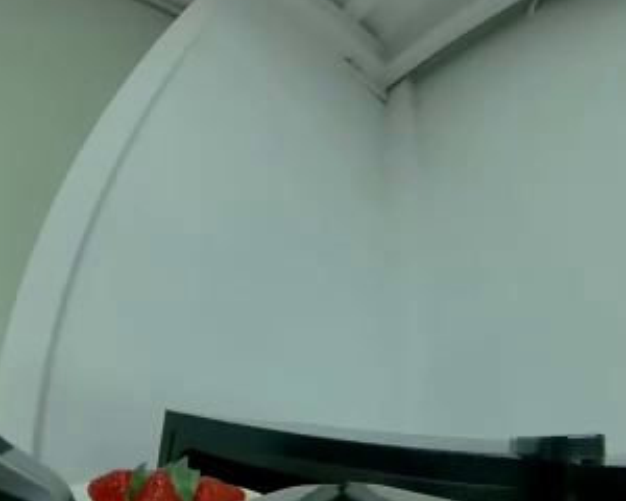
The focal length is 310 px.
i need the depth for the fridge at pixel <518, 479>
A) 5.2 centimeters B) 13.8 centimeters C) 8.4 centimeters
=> B) 13.8 centimeters
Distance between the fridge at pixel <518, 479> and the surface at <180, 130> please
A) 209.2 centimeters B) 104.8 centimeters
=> B) 104.8 centimeters
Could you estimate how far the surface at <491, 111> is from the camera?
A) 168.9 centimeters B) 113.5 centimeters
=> B) 113.5 centimeters
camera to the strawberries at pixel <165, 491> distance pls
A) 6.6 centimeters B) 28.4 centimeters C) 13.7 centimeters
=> C) 13.7 centimeters
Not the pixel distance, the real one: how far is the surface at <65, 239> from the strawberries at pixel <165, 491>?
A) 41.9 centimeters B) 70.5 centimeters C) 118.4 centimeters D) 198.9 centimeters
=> B) 70.5 centimeters
